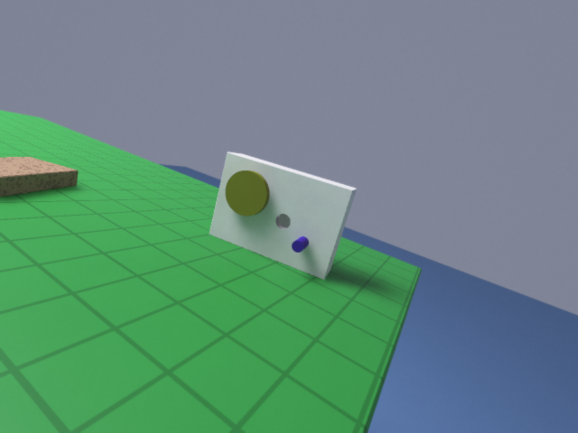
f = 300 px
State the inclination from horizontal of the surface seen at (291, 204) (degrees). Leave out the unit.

90

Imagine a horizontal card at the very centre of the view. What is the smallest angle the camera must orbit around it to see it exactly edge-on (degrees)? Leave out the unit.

13

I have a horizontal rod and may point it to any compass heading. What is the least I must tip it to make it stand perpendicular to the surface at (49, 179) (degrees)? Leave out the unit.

0

